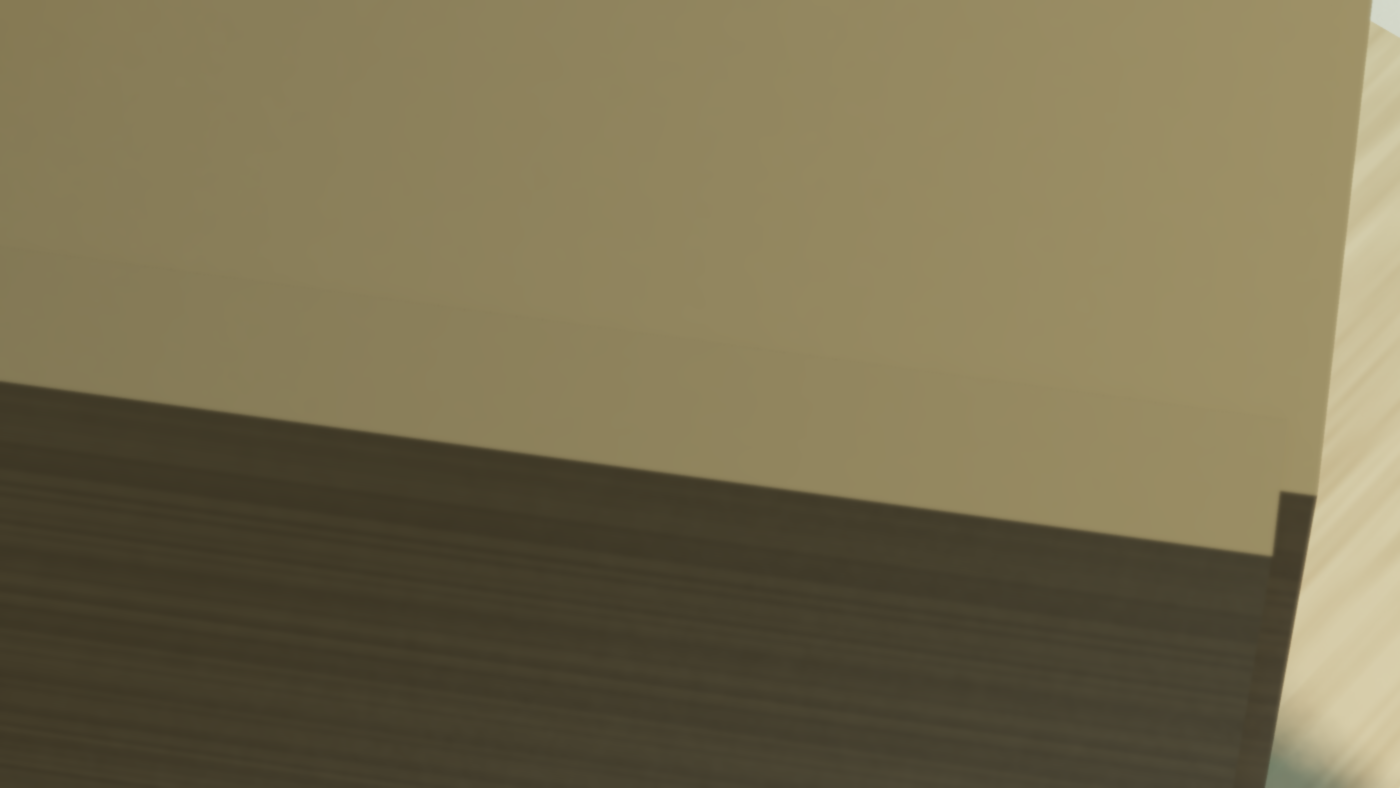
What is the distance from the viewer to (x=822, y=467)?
0.43 metres

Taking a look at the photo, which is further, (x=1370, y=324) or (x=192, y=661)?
(x=1370, y=324)

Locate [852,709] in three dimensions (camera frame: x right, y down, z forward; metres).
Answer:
(0.015, 0.031, 0.451)

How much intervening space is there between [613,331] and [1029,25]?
0.188ft

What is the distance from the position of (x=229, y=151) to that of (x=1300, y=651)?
65.8 cm

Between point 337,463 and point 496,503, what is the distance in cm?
1.6

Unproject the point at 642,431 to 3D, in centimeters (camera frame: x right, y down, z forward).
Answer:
(-0.5, 0.4, 42.8)

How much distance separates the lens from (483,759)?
1.543ft

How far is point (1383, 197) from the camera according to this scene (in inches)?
45.63

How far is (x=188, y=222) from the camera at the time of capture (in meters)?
0.44

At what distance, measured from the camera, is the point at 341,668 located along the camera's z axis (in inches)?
18.16

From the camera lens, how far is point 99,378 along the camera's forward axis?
43.2 centimetres

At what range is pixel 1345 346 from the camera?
1.13 m

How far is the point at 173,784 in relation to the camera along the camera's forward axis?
485 mm

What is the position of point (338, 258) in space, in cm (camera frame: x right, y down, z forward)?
(-3.5, -1.3, 44.2)

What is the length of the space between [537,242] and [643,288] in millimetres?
12

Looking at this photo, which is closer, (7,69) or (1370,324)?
(7,69)

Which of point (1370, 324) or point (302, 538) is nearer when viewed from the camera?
point (302, 538)

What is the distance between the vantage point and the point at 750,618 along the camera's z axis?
1.449 feet

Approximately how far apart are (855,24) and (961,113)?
0.051 ft

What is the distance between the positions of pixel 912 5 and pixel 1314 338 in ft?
0.19
